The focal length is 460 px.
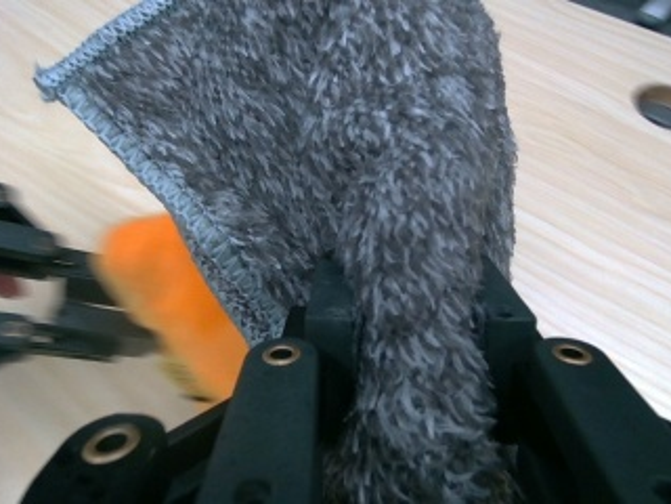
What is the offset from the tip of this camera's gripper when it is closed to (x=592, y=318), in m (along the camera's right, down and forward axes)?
(0.124, 0.027, 0.127)

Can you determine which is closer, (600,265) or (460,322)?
(460,322)

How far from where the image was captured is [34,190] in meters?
0.30

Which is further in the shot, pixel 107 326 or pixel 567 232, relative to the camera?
pixel 567 232

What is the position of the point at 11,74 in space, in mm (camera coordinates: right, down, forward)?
(-250, -137, 364)

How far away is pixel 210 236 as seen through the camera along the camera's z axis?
0.10m

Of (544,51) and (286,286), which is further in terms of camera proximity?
(544,51)

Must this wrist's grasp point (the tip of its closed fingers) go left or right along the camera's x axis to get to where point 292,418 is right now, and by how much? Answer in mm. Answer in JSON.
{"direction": "left", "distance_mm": 21}

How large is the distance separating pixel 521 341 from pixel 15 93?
410 mm

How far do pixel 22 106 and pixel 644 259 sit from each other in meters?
0.43

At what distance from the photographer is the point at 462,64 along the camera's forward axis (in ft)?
0.31

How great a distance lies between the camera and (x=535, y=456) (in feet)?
0.22

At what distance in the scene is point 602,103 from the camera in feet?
1.05

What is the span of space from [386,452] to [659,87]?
380 mm

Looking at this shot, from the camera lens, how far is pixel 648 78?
0.33 meters

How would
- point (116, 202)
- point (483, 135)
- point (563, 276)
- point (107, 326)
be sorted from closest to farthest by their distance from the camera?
point (483, 135), point (107, 326), point (563, 276), point (116, 202)

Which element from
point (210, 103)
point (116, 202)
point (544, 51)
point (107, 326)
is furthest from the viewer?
point (544, 51)

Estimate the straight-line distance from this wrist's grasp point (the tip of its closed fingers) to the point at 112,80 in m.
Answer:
0.09

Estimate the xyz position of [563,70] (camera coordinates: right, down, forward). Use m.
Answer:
(0.175, -0.140, 0.339)

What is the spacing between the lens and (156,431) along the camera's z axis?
0.06 metres

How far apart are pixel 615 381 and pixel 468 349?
0.02 meters

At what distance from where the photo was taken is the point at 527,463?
6.9 centimetres

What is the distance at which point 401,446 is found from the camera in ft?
0.23

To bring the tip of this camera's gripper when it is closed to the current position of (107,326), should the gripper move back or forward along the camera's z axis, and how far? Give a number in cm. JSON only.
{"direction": "forward", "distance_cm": 4.4}

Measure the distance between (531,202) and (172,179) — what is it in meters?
0.23

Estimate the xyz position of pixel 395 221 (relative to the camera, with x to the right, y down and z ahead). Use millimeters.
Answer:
(11, -5, 81)

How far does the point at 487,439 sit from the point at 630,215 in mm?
260
